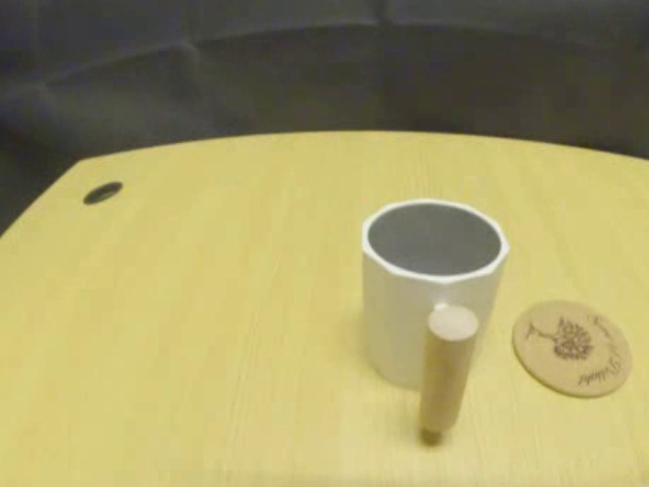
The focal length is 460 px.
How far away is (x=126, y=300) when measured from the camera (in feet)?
1.065

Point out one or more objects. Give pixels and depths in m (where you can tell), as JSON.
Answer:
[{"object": "wooden peg handle", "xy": [448, 368]}, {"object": "wooden table", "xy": [119, 402], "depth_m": 0.245}, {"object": "white cup", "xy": [433, 288], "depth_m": 0.185}, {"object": "round coaster", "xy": [573, 350]}]

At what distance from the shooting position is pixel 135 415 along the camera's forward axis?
0.775 feet

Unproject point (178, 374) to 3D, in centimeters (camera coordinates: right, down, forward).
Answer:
(-9.3, 8.5, 25.9)

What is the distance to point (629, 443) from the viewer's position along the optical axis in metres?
0.180

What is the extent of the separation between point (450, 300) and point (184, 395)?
16.6cm

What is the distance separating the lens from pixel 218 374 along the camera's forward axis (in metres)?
0.255

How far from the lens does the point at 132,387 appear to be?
0.254 metres

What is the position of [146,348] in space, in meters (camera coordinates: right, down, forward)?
(-0.122, 0.071, 0.281)

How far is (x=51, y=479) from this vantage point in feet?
0.661

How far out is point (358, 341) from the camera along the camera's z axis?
10.44 inches

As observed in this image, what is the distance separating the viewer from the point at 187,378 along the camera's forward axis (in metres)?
0.255
